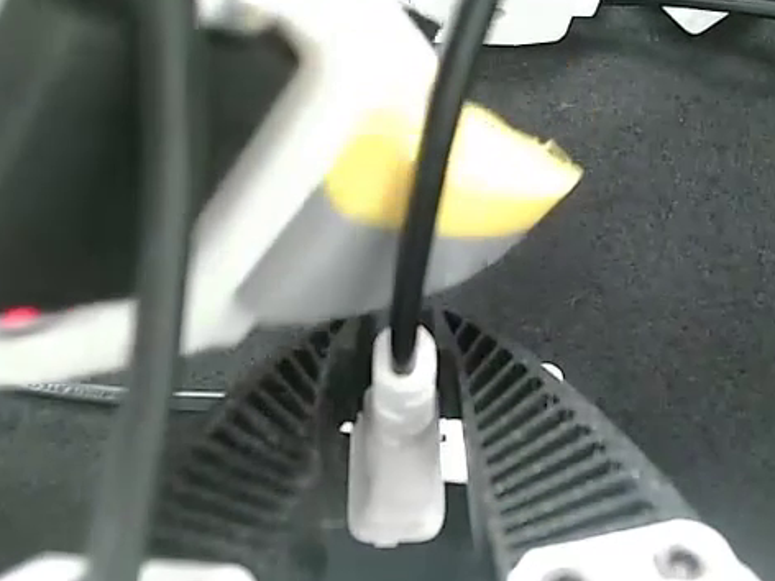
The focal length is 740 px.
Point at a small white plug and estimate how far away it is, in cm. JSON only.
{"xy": [398, 503], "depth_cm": 12.3}
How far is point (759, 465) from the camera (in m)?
0.195
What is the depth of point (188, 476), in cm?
8.6
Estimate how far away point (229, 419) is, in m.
0.096
